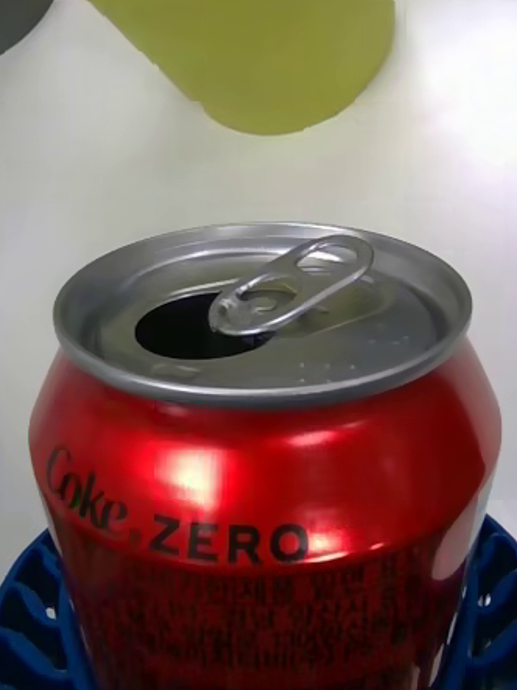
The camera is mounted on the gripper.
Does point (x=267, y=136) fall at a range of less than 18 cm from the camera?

No

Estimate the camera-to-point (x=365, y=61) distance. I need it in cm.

37.1 cm

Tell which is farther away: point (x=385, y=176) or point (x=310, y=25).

Point (x=385, y=176)

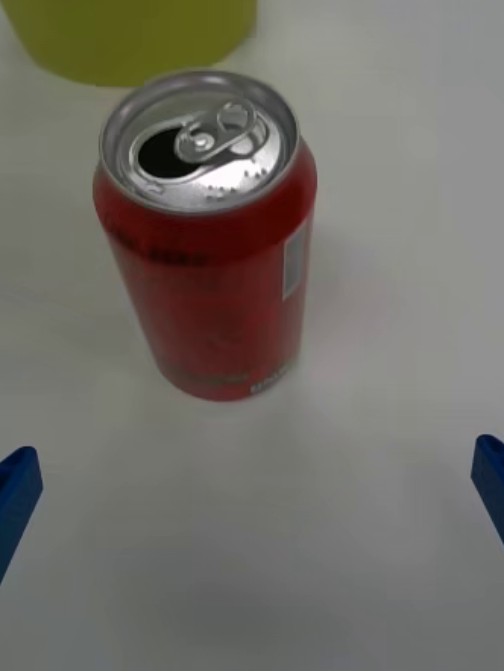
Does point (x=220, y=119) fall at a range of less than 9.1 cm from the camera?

No

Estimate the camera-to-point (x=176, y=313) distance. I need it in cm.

18.2 cm

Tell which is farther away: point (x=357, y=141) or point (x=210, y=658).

Point (x=357, y=141)

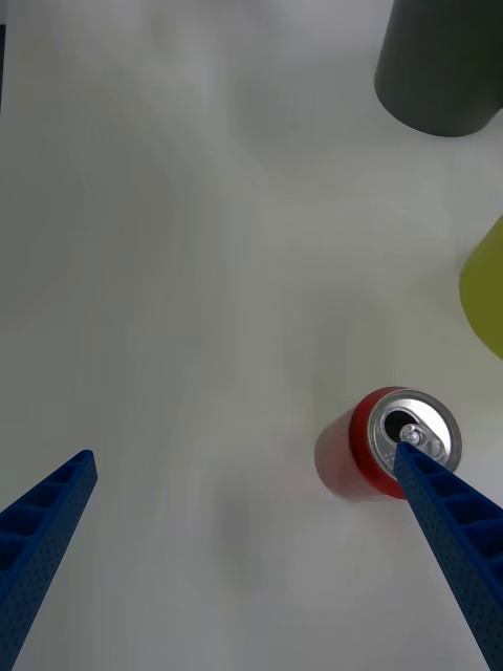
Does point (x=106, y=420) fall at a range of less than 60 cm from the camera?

Yes

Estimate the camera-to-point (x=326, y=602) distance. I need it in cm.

29.8 cm

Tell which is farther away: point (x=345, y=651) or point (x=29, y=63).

Point (x=29, y=63)

